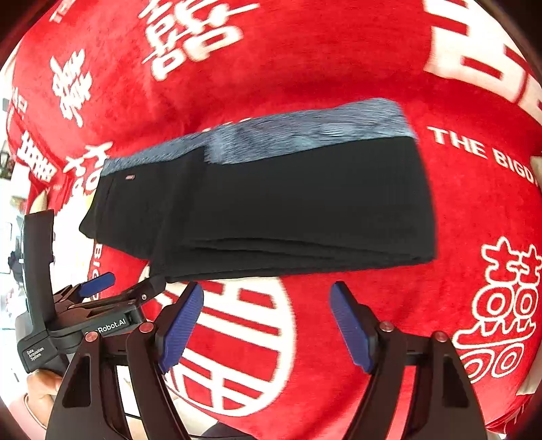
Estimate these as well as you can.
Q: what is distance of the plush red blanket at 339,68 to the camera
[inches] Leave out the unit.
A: 6.8
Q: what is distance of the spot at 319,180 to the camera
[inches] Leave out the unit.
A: 6.9
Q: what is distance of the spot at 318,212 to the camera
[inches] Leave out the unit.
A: 6.7
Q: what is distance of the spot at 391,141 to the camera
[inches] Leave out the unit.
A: 5.9
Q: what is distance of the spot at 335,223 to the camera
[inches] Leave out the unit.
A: 6.4
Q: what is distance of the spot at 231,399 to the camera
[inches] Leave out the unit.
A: 7.3
